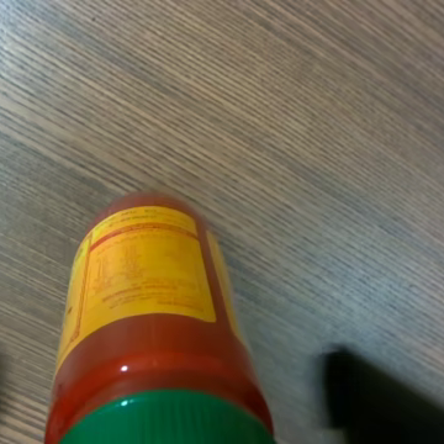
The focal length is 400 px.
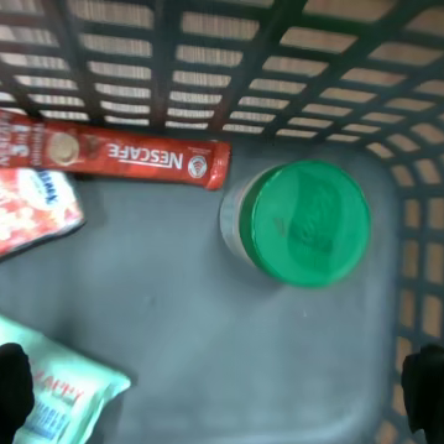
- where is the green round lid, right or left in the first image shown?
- left
